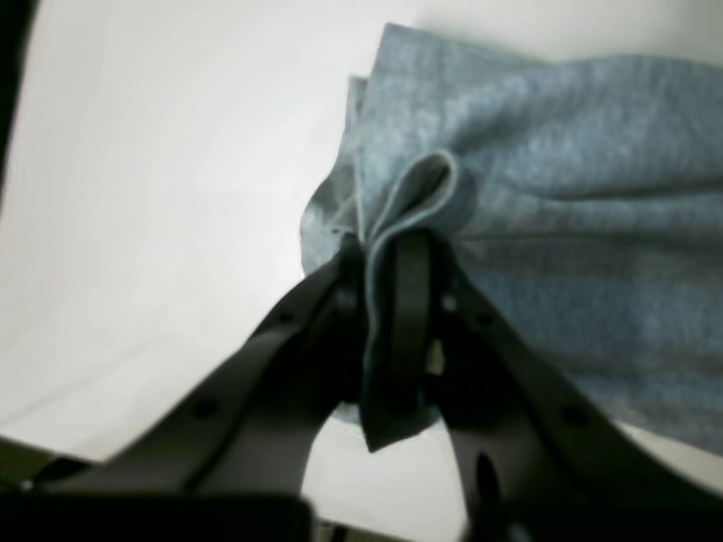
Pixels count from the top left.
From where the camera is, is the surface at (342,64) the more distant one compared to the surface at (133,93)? no
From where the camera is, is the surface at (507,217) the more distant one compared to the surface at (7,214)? no
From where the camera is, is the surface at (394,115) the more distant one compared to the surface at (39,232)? no
